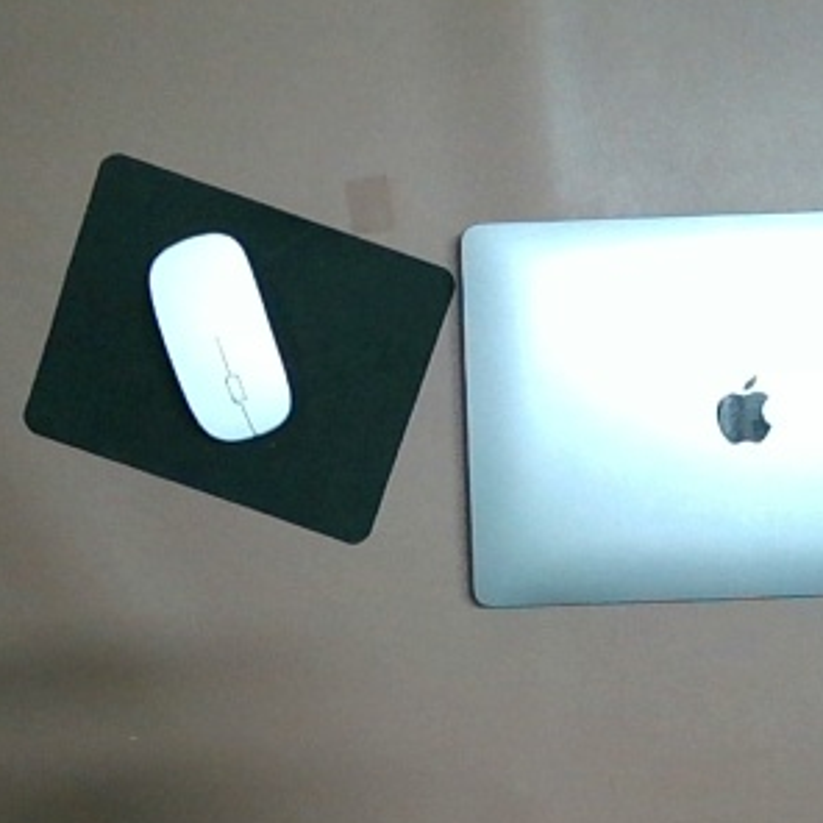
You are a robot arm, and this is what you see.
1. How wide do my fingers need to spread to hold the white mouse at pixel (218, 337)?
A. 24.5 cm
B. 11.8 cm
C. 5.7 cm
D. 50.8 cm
C.
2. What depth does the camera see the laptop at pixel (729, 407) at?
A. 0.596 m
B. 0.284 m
A.
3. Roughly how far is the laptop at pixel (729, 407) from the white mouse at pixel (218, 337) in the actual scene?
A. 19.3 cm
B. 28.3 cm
B.
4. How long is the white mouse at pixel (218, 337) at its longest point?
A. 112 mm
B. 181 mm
A.
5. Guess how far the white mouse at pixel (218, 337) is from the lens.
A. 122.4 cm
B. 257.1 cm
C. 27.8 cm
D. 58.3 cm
D.
